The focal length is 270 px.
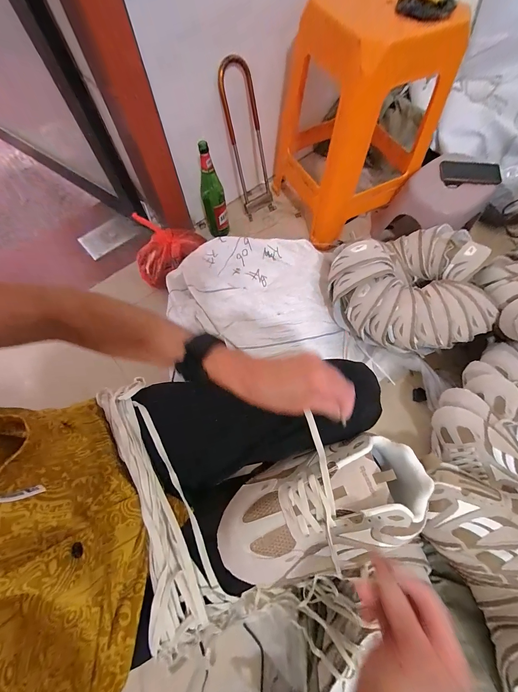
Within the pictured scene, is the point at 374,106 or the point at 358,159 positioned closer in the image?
the point at 374,106

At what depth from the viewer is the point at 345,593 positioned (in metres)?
0.48

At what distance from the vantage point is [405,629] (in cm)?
19.1

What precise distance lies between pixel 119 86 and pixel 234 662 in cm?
118.5

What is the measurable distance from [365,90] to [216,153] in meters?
0.56

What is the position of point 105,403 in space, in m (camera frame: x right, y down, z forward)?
(-0.209, 0.082, 0.368)

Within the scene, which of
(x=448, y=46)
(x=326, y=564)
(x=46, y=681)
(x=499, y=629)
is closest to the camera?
(x=46, y=681)

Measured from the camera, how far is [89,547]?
23.9cm

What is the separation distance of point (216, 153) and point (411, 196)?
0.67 m

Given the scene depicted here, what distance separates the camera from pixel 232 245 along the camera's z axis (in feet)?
2.54

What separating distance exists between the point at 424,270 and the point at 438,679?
76.5 centimetres

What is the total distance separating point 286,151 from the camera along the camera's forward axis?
941 mm

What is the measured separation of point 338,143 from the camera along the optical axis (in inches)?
27.74

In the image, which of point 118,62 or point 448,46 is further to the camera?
point 448,46

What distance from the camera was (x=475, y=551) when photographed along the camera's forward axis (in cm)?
42.2

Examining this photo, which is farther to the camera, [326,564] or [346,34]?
[346,34]

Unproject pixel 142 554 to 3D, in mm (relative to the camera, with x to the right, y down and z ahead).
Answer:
(-131, 237, 291)

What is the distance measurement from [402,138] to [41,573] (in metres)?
1.44

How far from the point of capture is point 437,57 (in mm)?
613

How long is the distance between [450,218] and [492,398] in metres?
0.56

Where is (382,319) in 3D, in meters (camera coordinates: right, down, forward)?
(0.303, -0.058, 0.656)

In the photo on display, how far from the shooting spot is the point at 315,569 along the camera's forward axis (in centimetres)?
29.5

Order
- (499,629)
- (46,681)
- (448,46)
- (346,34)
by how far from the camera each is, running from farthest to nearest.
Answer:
(346,34)
(448,46)
(499,629)
(46,681)
